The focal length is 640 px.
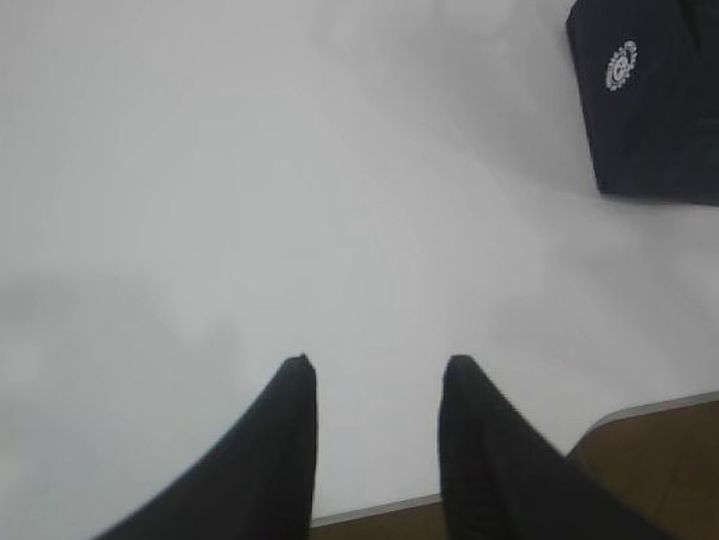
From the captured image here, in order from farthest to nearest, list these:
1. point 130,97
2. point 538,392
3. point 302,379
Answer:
1. point 130,97
2. point 538,392
3. point 302,379

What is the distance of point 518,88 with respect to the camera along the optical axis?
1.695ft

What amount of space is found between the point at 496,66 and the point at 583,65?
0.069 meters

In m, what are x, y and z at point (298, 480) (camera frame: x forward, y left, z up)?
(0.098, 0.009, -0.031)

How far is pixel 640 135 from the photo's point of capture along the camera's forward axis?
40.5 cm

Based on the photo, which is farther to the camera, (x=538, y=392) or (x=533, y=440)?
(x=538, y=392)

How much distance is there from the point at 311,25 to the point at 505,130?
0.205 meters

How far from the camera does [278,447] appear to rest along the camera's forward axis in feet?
0.284

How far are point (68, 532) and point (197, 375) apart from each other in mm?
100

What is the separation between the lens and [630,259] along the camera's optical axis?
0.425 metres

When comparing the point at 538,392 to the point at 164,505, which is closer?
the point at 164,505

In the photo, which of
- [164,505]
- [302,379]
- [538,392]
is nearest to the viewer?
[164,505]

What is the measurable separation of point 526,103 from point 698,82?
0.157 meters

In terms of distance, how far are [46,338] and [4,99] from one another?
235mm

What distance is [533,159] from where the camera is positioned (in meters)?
0.474

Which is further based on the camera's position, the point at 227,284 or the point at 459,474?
the point at 227,284

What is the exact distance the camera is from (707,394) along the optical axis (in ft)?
1.231

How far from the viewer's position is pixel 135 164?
480mm

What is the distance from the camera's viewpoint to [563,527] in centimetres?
6.9

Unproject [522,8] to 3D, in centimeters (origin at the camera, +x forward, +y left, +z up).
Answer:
(57.3, -14.8, 23.6)

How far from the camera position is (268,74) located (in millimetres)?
532

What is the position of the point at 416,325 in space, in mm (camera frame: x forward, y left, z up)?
(402, -35, -34)

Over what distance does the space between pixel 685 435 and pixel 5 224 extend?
0.451 m
